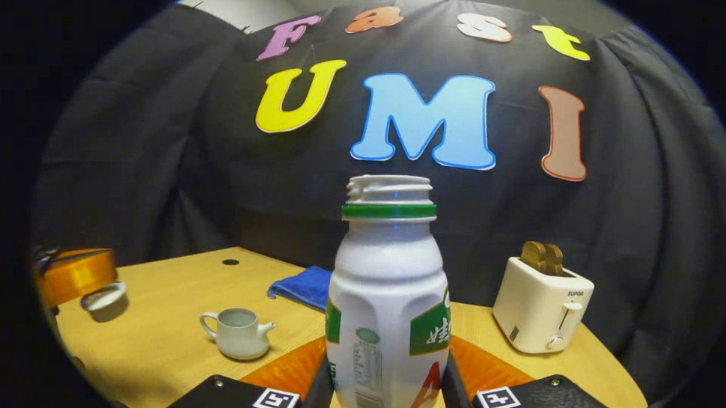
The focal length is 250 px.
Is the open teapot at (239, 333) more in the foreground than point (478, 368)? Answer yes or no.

No.

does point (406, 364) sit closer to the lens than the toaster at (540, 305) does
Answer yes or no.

Yes.

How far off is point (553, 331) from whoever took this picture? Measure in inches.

9.3

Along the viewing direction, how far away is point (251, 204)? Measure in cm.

69.6

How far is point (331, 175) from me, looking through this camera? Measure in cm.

60.6

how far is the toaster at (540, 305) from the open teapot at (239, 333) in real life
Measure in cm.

43.7

